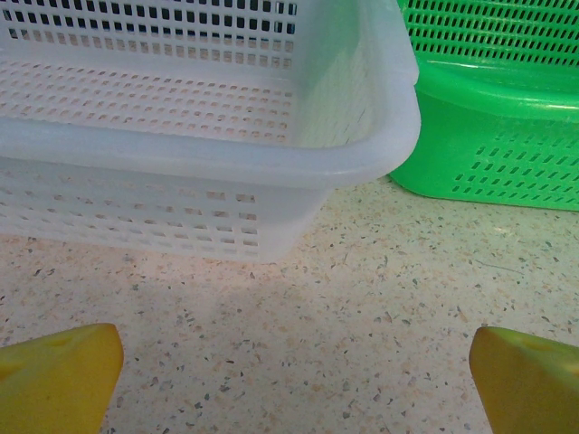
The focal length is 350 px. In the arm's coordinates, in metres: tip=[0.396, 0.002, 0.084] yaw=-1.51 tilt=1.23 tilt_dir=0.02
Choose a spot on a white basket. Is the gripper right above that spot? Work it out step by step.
White basket: pixel (192, 127)
Spot straight below the gripper: (277, 416)
Offset right in the picture ≈ -0.071 m
Offset up in the picture ≈ 0.189 m
Picture right, in the arm's axes = (cos(yaw), sin(yaw)) = (cos(-1.51), sin(-1.51)) = (0.061, -0.998)
Picture up, in the arm's axes = (-sin(yaw), cos(yaw)) = (0.998, 0.061)
Move = offset right · picture right + offset up · picture up = -0.071 · (0.061, -0.998) + 0.189 · (0.998, 0.061) = (0.184, 0.082) m
Target = tip + move = (0.396, 0.002) + (0.184, 0.082) = (0.580, 0.084) m
Distance to move = √(0.184² + 0.082²) = 0.201 m
Lined up (within 0.02 m)? 0.201 ≥ 0.02, so no
